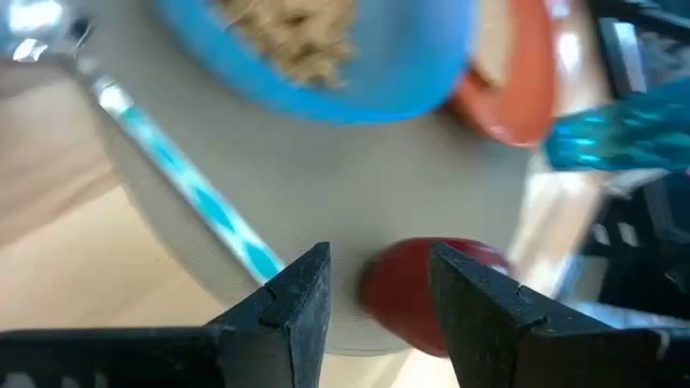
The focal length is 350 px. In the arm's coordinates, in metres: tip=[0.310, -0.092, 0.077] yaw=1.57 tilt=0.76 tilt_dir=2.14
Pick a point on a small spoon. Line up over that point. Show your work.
Small spoon: pixel (46, 30)
Where the gripper would land: (261, 240)
Offset right in the picture ~ -0.085 m
Offset up in the picture ~ 0.084 m
Picture right, in the arm's axes = (cos(yaw), sin(yaw)) = (cos(1.57), sin(1.57)) = (0.001, 1.000)
Picture up, in the arm's axes = (-sin(yaw), cos(yaw)) = (-1.000, 0.001)
Move = offset right * picture right + offset up * picture up = -0.085 * (0.001, 1.000) + 0.084 * (-1.000, 0.001) = (-0.084, -0.085) m
Target = tip + move = (0.310, -0.092) + (-0.084, -0.085) = (0.226, -0.177) m
Distance to move = sqrt((-0.084)**2 + (-0.085)**2) = 0.120 m
Lined up to begin with (within 0.02 m)? 0.120 >= 0.02, so no
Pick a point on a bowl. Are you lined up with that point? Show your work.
Bowl: pixel (413, 37)
Where the gripper would land: (261, 240)
Offset right in the picture ~ 0.087 m
Offset up in the picture ~ 0.121 m
Picture right, in the arm's axes = (cos(yaw), sin(yaw)) = (cos(1.57), sin(1.57)) = (0.001, 1.000)
Picture up, in the arm's axes = (-sin(yaw), cos(yaw)) = (-1.000, 0.001)
Move = offset right * picture right + offset up * picture up = 0.087 * (0.001, 1.000) + 0.121 * (-1.000, 0.001) = (-0.121, 0.087) m
Target = tip + move = (0.310, -0.092) + (-0.121, 0.087) = (0.189, -0.005) m
Distance to move = sqrt((-0.121)**2 + 0.087**2) = 0.149 m
Lined up (within 0.02 m)? 0.149 >= 0.02, so no
